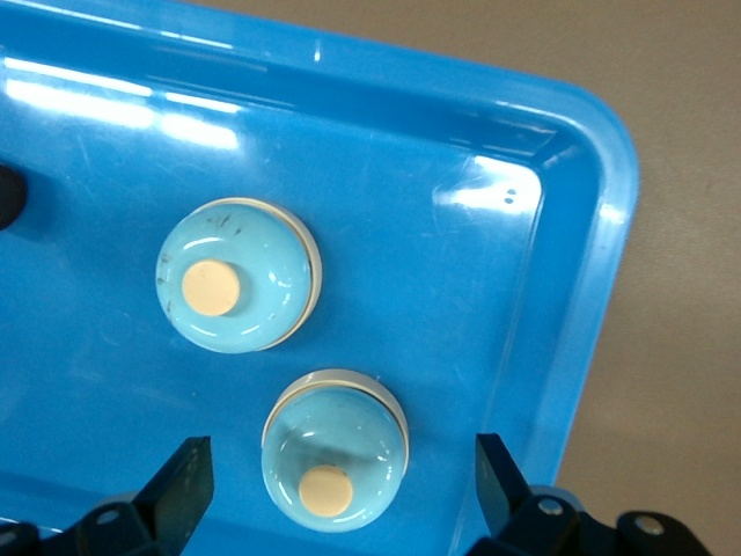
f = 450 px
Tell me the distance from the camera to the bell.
Roughly 164 mm.
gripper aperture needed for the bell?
Roughly 58 mm.
